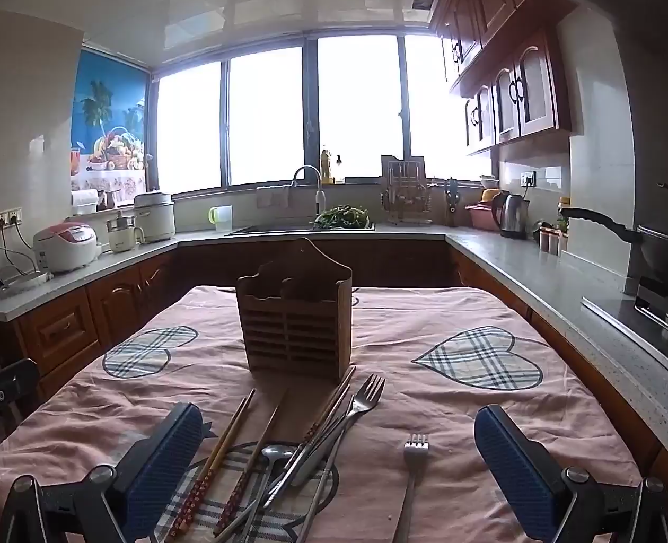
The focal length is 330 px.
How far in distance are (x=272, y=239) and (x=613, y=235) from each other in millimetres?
1434

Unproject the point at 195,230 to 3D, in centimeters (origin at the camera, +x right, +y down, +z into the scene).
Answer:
(-98.7, -30.9, 218.4)

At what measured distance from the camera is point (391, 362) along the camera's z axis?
46.8 centimetres

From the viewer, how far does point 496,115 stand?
1330 mm

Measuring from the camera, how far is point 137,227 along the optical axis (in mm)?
1604

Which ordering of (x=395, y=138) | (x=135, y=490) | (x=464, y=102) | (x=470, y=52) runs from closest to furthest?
(x=135, y=490)
(x=470, y=52)
(x=464, y=102)
(x=395, y=138)

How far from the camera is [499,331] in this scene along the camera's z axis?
527mm

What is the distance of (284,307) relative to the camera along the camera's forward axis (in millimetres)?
417

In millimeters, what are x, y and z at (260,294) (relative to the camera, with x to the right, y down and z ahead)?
(-106, 32, 464)

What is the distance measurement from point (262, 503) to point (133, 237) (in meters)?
1.759

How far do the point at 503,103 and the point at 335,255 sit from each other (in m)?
1.131

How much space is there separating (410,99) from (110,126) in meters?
2.142

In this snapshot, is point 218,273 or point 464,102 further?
point 464,102

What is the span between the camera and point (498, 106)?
4.248 ft

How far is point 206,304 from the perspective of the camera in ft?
2.452

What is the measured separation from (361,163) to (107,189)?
180.8 centimetres

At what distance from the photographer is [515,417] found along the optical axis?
309 mm

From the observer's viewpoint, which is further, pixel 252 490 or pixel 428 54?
pixel 428 54

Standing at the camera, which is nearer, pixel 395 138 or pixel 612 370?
pixel 612 370

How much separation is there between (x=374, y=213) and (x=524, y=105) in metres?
1.176

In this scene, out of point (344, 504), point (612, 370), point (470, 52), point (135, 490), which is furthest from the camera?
point (470, 52)

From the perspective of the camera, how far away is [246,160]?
230.8 cm

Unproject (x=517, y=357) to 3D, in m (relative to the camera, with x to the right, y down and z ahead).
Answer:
(0.286, 0.126, 0.437)
